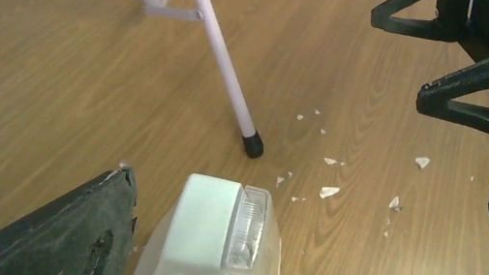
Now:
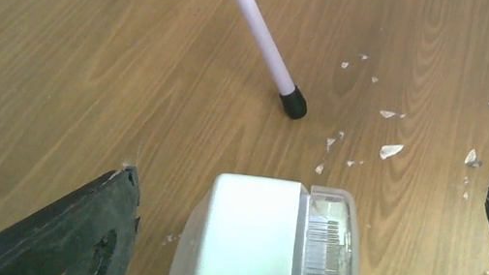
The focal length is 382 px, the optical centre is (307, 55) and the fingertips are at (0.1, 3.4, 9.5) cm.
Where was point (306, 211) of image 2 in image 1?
[240, 200]
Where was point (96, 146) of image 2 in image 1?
[81, 167]
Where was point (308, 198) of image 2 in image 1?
[243, 192]
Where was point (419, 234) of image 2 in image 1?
[344, 263]
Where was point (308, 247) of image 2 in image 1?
[239, 219]
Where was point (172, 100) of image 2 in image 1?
[152, 133]
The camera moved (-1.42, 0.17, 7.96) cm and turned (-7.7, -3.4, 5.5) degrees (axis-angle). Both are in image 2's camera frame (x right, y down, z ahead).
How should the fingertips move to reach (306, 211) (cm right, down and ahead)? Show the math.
Match in image 1: (240, 200)
Lens distortion: small
Corrected for the turn = (240, 200) rotated by (7.7, 3.4, -5.5) degrees = (276, 147)
Disparity in y = 147 - 211 = -64 px
Pixels from centre = 147 - 55 = 92 px
Depth = (focal length * move down - pixels from centre * move ahead) / disparity = (382 * 0.17 - 92 * 7.96) / (-64) = (64.94 - 732.32) / (-64) = -667.38 / (-64) = 10.4 cm
Right of the camera = (x - centre x) * depth / focal length = (306 - 307) * 10.4 / 382 = 0.0 cm
Down from the camera = (y - centre y) * depth / focal length = (211 - 55) * 10.4 / 382 = 4.2 cm
From the fingertips = (right, down, depth) - fingertips = (0.0, 4.2, 10.4) - (0.1, 3.4, 9.5) = (-0.1, 0.8, 0.9) cm
Between the fingers? maybe
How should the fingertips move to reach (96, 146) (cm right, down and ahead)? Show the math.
Match in image 1: (81, 167)
Lens distortion: small
Corrected for the turn = (81, 167) rotated by (7.7, 3.4, -5.5) degrees = (126, 129)
Disparity in x = 126 - 96 = 30 px
Pixels from centre = 126 - 307 = -181 px
Depth = (focal length * move right - pixels from centre * move ahead) / disparity = (382 * (-1.42) - (-181) * 7.96) / 30 = (-542.44 - (-1440.76)) / 30 = 898.32 / 30 = 29.9 cm
Right of the camera ~ -16.7 cm
Down from the camera ~ 7.2 cm
From the fingertips = (right, down, depth) - fingertips = (-16.7, 7.2, 29.9) - (0.1, 3.4, 9.5) = (-16.8, 3.8, 20.4) cm
Between the fingers? no
